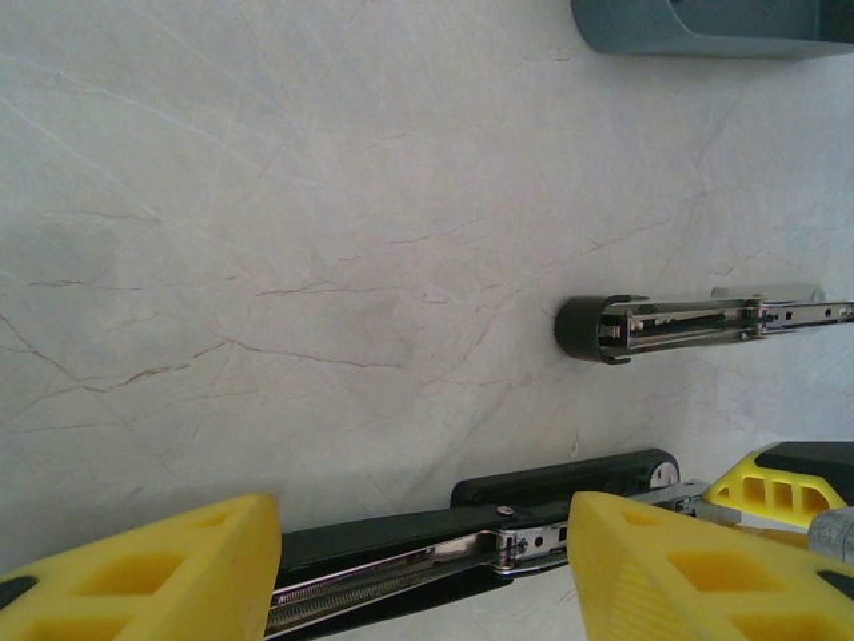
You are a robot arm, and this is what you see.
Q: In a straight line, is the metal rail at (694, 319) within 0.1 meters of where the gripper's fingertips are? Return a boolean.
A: False
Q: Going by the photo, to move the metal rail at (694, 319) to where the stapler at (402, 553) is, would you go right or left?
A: Left
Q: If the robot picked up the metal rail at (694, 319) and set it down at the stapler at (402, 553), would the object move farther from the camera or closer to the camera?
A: Closer
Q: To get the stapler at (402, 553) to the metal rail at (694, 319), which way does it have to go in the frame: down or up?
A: Up
